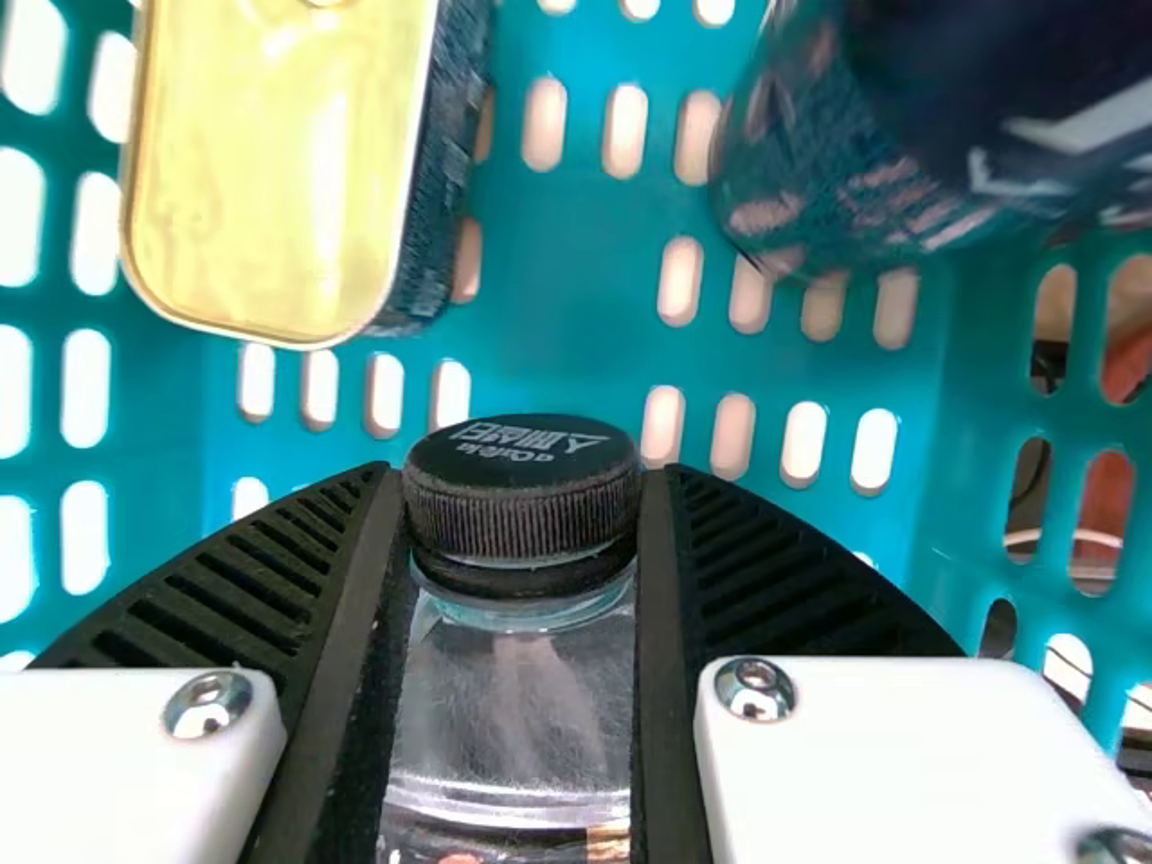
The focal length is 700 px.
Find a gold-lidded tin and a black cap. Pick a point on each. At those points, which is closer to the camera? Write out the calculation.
Gold-lidded tin: pixel (279, 152), depth ≈ 13.1 cm
Black cap: pixel (524, 488), depth ≈ 10.6 cm
Comparison: 10.6 < 13.1
Answer: black cap
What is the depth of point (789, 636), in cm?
8.2
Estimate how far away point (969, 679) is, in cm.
6.7
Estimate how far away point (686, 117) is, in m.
0.17
